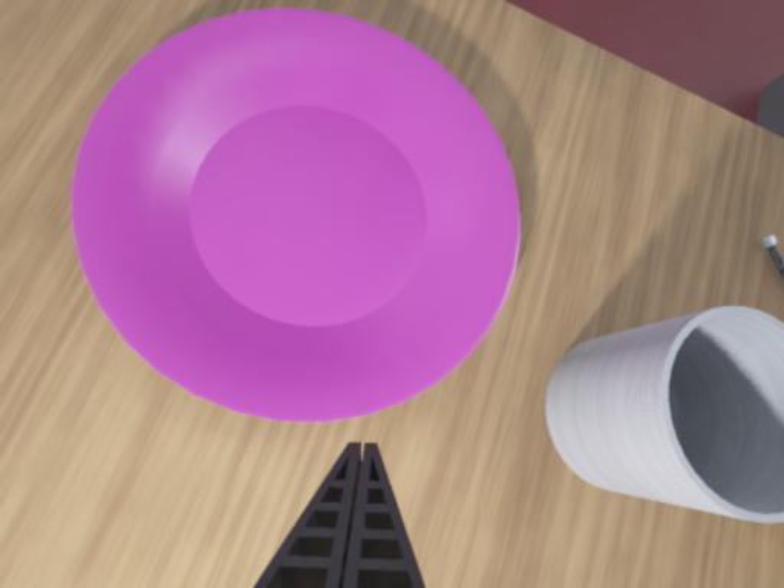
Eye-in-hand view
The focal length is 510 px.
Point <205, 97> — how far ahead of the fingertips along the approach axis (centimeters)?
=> 17.7 centimetres
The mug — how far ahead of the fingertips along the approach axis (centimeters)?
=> 12.8 centimetres
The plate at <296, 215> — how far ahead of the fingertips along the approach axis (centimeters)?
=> 15.8 centimetres
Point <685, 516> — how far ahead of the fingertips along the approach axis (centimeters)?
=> 11.4 centimetres
